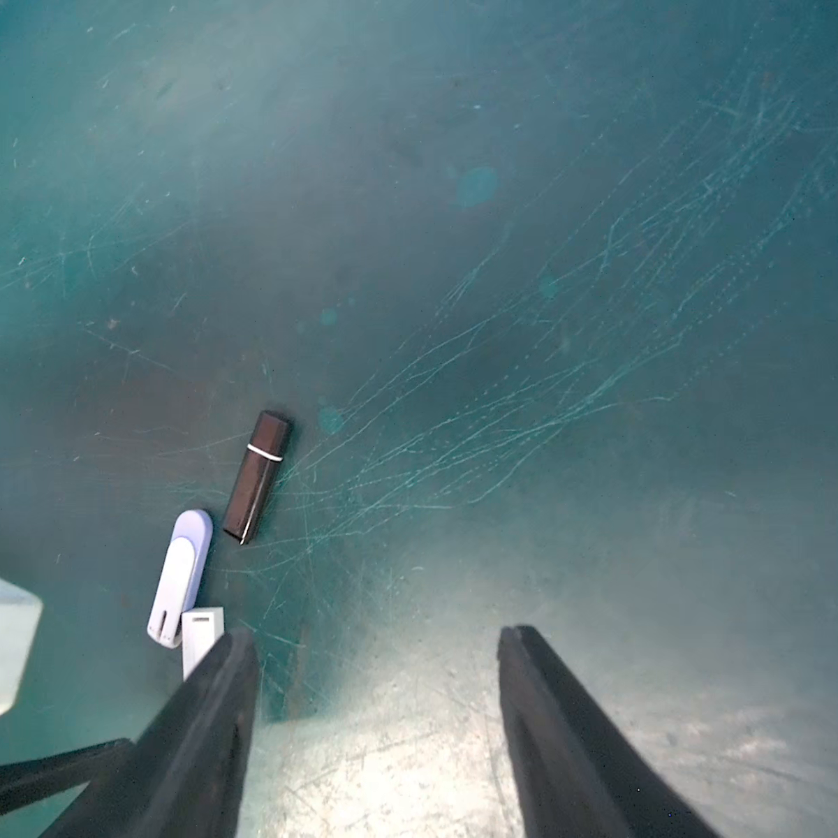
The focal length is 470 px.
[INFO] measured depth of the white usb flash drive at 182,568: 227 millimetres
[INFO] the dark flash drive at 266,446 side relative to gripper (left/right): left
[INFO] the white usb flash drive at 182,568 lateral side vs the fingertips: left
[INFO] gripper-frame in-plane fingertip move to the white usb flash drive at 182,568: 90 millimetres to the left and 82 millimetres down
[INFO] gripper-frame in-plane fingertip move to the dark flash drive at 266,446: 48 millimetres to the left and 30 millimetres down
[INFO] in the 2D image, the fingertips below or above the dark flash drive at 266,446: below
